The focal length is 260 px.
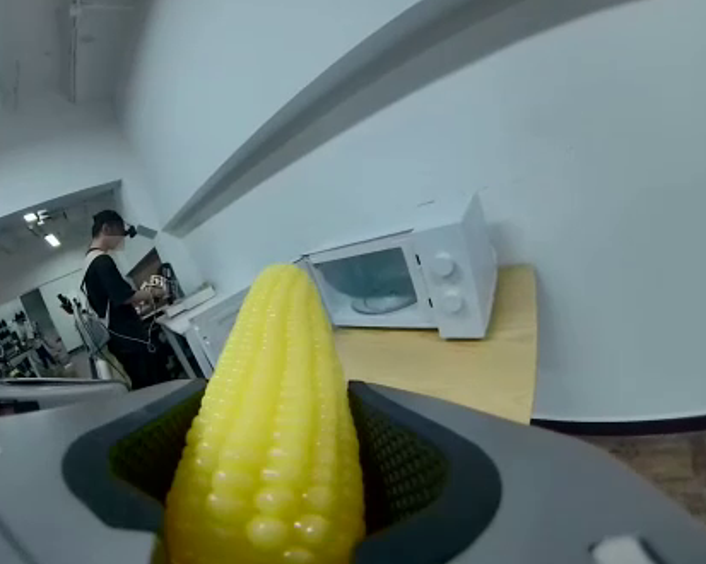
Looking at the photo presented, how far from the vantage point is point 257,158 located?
119.2cm

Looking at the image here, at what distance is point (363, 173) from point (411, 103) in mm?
297

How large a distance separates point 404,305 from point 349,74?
2.536 feet

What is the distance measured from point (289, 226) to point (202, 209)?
3.326ft

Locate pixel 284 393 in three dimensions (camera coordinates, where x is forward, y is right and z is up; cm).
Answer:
(8.4, -2.2, -3.9)

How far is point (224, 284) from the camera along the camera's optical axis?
2.032 metres

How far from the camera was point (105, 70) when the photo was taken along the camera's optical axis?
127.5cm

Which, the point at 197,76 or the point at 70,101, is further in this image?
the point at 70,101

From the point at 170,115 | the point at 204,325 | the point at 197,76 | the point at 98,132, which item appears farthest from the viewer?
the point at 98,132

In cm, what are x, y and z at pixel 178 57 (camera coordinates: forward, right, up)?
(93.3, -90.8, 130.3)

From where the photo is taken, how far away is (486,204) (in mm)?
753

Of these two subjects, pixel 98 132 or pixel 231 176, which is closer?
pixel 231 176

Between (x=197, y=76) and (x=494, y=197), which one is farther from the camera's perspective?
(x=197, y=76)

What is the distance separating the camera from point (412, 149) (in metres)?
0.800

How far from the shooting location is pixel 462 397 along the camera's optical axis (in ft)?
1.430

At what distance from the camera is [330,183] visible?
1.031m

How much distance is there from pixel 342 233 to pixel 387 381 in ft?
2.321

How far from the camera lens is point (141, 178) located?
6.534 feet

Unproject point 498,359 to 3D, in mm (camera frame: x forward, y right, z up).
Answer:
(480, 278, -146)

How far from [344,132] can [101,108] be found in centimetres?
304.9

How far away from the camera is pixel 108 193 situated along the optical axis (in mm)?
2077

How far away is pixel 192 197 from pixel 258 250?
2.072 ft

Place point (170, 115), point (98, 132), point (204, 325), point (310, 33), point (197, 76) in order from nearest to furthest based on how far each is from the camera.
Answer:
point (204, 325) → point (310, 33) → point (197, 76) → point (170, 115) → point (98, 132)
